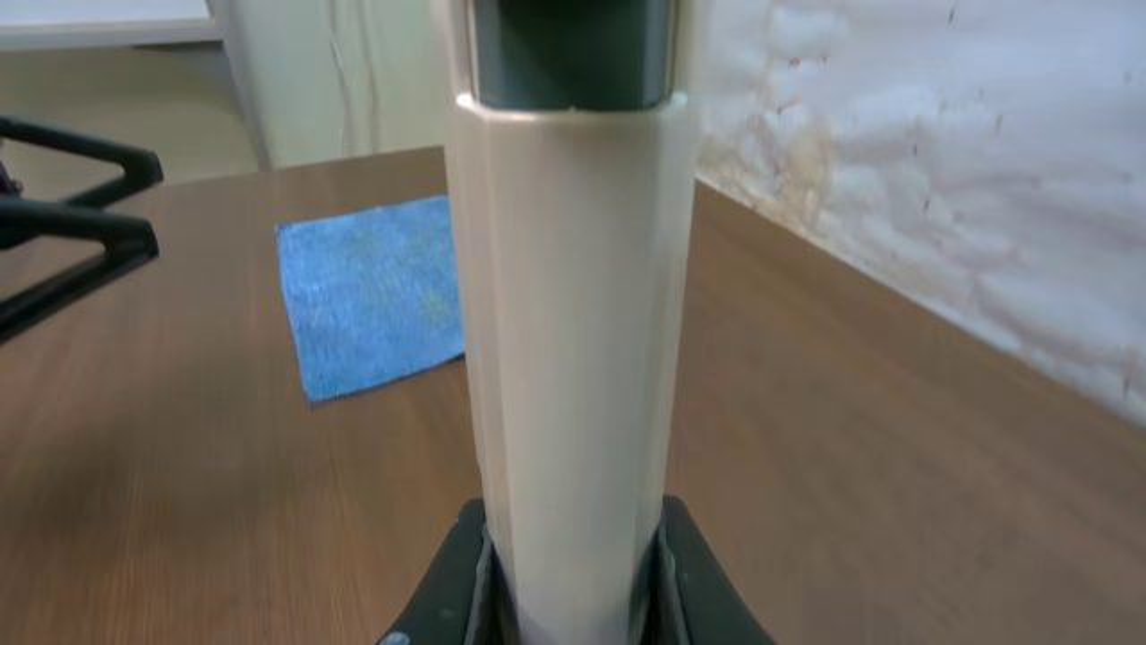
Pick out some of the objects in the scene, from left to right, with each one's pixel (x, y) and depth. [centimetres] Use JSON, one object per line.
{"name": "black metal frame", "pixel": [129, 242], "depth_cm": 21.0}
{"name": "blue cloth", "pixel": [371, 296], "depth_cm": 50.7}

